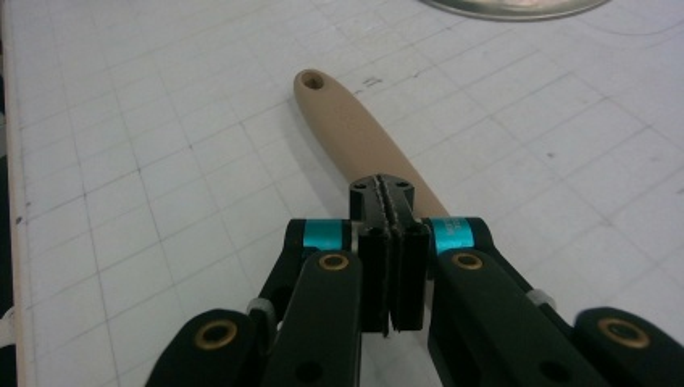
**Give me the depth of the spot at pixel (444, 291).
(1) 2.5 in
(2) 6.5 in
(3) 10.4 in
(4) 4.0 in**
(1)

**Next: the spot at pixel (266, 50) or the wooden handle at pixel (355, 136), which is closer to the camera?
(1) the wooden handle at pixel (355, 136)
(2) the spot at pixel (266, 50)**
(1)

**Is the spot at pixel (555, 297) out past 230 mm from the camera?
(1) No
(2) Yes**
(1)

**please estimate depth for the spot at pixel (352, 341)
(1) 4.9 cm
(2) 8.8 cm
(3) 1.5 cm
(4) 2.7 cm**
(1)

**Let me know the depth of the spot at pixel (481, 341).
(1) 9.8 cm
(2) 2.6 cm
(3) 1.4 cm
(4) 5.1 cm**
(4)

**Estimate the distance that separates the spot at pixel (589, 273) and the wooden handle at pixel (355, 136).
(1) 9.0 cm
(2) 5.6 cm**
(1)

